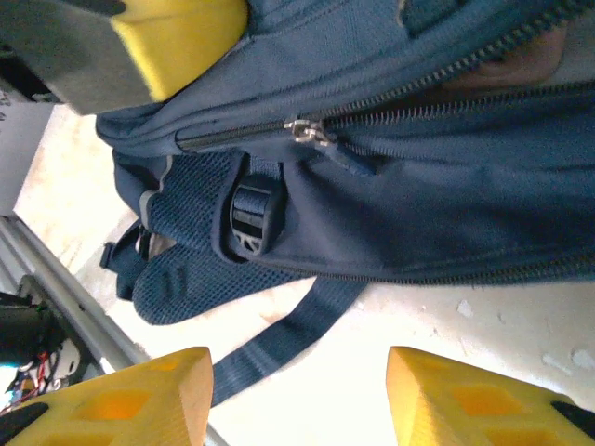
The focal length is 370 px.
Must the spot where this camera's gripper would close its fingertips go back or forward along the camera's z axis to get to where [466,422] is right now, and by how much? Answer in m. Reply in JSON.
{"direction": "back", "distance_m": 0.035}

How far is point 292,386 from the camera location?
0.713 feet

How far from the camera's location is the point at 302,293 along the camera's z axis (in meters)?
0.228

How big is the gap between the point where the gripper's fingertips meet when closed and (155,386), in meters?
0.037

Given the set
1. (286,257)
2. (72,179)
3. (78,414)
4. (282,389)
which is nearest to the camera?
(78,414)

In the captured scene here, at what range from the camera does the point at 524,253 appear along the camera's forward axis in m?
0.116

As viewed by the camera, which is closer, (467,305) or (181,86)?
(181,86)

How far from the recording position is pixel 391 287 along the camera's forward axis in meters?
0.196

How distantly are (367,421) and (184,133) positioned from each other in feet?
0.562

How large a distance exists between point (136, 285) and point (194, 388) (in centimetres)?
23.2

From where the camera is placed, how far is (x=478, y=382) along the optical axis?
71 millimetres

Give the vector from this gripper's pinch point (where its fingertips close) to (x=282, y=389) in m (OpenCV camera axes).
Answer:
(-0.010, 0.064, 0.128)

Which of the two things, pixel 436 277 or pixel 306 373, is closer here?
pixel 436 277

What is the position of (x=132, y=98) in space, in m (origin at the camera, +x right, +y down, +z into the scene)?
(-0.053, -0.041, 0.116)

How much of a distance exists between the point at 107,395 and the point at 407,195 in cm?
11.7

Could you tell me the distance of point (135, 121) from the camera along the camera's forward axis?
0.193 m

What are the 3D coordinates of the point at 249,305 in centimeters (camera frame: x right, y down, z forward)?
(-3.3, 5.3, 24.9)

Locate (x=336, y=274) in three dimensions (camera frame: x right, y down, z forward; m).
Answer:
(0.017, 0.021, 0.161)

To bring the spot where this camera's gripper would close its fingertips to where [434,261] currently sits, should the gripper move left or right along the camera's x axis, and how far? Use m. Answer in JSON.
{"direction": "right", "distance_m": 0.049}

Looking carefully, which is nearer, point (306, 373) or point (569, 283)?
point (569, 283)

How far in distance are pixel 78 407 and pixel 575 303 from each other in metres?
0.176

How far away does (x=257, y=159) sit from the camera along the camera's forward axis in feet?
0.604

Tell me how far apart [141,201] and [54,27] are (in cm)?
16.7

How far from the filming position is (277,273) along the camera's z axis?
0.226 metres

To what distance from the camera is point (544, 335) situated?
0.504ft

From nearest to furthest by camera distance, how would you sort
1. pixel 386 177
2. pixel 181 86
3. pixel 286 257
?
pixel 181 86 → pixel 386 177 → pixel 286 257

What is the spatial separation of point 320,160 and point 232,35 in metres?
0.067
